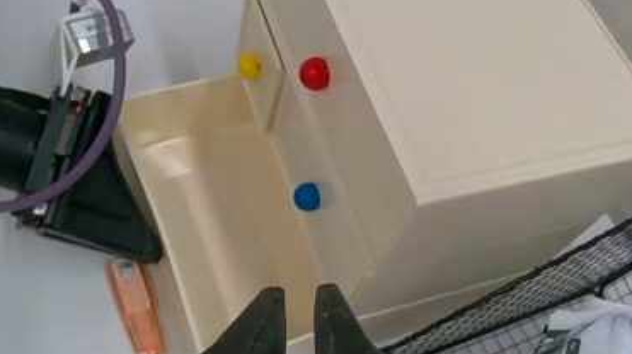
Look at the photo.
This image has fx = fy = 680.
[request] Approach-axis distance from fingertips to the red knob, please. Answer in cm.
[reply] approx. 22.3 cm
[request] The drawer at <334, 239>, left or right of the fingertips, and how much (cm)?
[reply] 1.2 cm to the right
